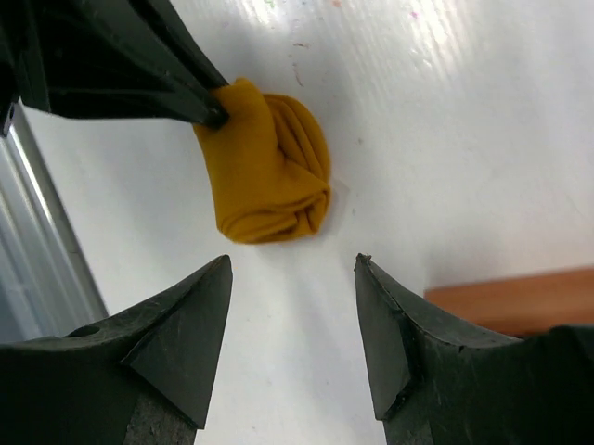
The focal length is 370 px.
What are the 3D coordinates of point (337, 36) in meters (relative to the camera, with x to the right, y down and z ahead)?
(0.018, -0.100, 0.196)

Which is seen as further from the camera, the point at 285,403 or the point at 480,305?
the point at 285,403

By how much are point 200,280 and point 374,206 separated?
120 millimetres

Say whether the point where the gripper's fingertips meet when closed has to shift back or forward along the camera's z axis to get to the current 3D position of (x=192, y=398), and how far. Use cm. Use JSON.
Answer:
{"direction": "back", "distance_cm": 4.9}

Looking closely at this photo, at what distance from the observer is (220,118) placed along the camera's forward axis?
185mm

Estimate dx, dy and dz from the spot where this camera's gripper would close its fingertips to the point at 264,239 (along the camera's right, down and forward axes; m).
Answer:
(-0.016, -0.008, 0.048)

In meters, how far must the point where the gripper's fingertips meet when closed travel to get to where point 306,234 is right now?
0.055

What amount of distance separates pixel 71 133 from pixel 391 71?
0.234 metres

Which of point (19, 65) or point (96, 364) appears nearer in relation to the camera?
point (96, 364)

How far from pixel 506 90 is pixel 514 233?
0.233 ft

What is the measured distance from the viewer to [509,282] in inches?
7.34

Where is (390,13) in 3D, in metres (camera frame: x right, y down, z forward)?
(0.044, -0.106, 0.185)

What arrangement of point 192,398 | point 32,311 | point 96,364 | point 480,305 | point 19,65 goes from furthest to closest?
point 32,311, point 480,305, point 19,65, point 192,398, point 96,364

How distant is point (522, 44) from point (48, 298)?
1.254 feet

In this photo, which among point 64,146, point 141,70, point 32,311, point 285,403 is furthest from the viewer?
point 32,311

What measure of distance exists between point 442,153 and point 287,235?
93 mm

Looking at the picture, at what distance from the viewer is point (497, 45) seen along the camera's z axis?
172 millimetres

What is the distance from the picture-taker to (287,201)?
0.608 feet

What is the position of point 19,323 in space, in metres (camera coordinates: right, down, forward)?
(-0.256, 0.092, 0.323)

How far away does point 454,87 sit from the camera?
18.2cm

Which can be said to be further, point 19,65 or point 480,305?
point 480,305

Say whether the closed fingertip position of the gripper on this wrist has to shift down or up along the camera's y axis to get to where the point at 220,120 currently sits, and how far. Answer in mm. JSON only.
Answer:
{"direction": "up", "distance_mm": 70}

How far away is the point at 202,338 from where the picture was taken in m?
0.110

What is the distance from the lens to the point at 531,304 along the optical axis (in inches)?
6.16

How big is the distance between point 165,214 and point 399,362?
216 millimetres

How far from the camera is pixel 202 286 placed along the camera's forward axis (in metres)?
0.111

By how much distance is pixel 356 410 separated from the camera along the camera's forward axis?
0.234 m
